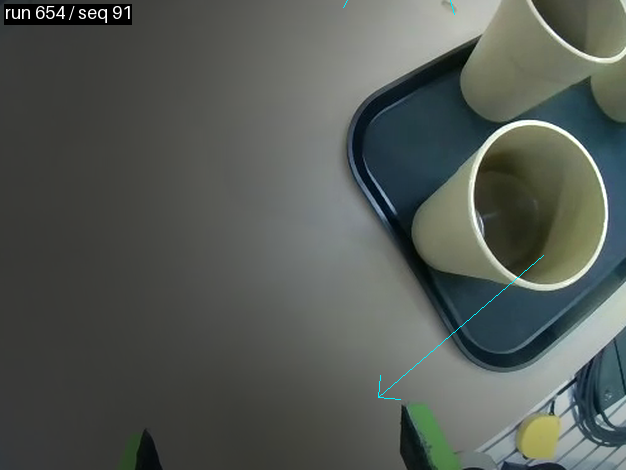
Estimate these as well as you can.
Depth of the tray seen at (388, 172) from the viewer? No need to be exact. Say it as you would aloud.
thirty-seven centimetres
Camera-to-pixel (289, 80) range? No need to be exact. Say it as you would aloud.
thirty-seven centimetres
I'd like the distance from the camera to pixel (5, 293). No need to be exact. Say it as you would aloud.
thirty-five centimetres
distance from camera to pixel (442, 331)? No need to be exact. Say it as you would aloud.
thirty-six centimetres
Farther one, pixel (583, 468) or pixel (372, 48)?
pixel (583, 468)
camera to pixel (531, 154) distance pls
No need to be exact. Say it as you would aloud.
twenty-eight centimetres
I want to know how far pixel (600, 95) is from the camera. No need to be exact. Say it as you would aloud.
thirty-seven centimetres
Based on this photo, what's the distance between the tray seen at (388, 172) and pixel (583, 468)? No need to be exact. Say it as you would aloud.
fifty-one centimetres
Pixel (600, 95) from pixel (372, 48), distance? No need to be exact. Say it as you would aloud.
twenty-three centimetres
